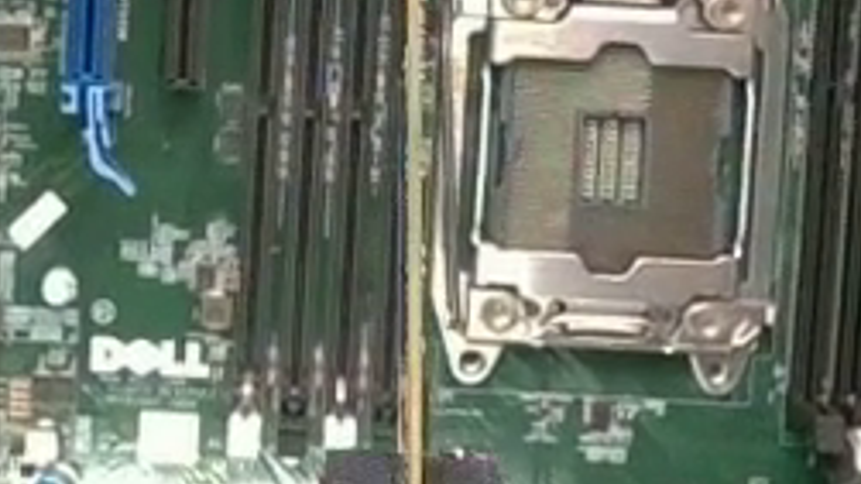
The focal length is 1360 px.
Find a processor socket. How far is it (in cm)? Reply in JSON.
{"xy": [615, 101], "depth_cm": 29.9}
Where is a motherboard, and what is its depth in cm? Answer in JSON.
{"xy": [348, 49], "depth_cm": 29.9}
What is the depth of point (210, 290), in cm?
30.2
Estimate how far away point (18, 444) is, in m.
0.303
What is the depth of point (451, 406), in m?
0.304
